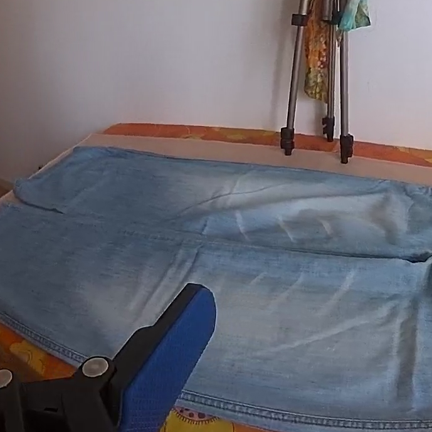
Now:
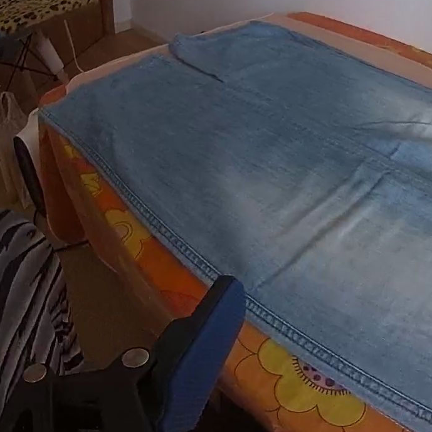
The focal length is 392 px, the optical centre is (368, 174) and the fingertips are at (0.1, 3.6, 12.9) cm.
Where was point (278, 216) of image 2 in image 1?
[129, 308]
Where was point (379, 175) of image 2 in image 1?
[196, 251]
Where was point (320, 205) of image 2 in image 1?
[156, 289]
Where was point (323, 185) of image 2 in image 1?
[156, 273]
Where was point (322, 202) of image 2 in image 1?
[158, 287]
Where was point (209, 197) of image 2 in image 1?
[76, 310]
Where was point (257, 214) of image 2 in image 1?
[113, 311]
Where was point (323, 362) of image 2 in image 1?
[190, 401]
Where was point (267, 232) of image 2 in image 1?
[124, 323]
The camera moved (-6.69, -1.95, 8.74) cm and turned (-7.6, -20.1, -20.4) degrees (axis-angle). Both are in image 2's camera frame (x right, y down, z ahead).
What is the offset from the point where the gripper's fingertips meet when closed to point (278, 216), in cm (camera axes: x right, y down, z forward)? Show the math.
Match in image 1: (129, 308)
Lens distortion: too large to triangulate
Estimated depth ≈ 32.9 cm
Right of the camera = (x − centre x) × depth ÷ focal length = (278 − 368) × 32.9 ÷ 392 = -7.6 cm
Down from the camera = (y − centre y) × depth ÷ focal length = (216 − 174) × 32.9 ÷ 392 = 3.5 cm
From the fingertips = (right, down, depth) − fingertips = (-7.6, 3.5, 32.9) − (0.1, 3.6, 12.9) = (-7.7, -0.1, 20.0) cm
If I closed now, would that point be between the fingertips? no
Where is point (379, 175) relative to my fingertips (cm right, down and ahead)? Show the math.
Match in image 1: (196, 251)
Lens distortion: too large to triangulate
Estimated depth ≈ 39.3 cm
Right of the camera = (x − centre x) × depth ÷ focal length = (379 − 368) × 39.3 ÷ 392 = 1.1 cm
Down from the camera = (y − centre y) × depth ÷ focal length = (175 − 174) × 39.3 ÷ 392 = 0.1 cm
From the fingertips = (right, down, depth) − fingertips = (1.1, 0.1, 39.3) − (0.1, 3.6, 12.9) = (1.0, -3.5, 26.4) cm
If I closed now, would that point be between the fingertips? no
